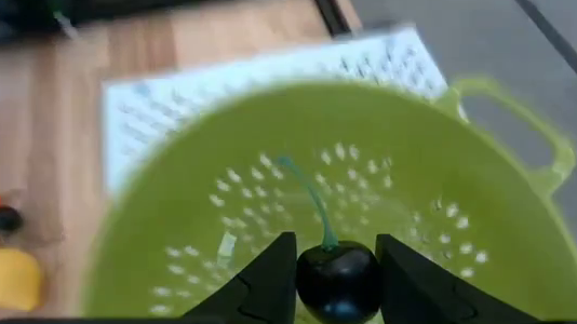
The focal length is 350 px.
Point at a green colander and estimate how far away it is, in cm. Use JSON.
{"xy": [417, 179], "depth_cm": 15.0}
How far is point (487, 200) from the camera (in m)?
0.136
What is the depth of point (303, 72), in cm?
23.0
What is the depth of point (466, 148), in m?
0.136
